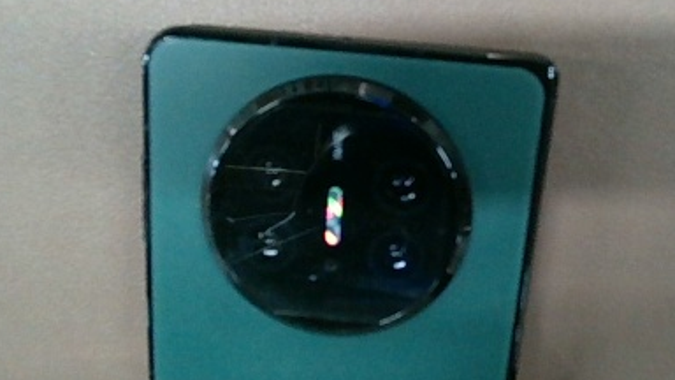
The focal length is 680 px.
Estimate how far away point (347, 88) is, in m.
0.114
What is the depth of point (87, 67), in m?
0.129
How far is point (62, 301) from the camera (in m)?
0.142
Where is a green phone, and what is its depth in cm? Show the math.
Pixel: (340, 322)
Endpoints: (150, 306), (521, 306)
Size in pixels = 521 - 150 = 371 px
True size ≈ 6.9 cm
Depth = focal length × true size / size in pixels = 680 × 6.9 / 371 = 12.6 cm
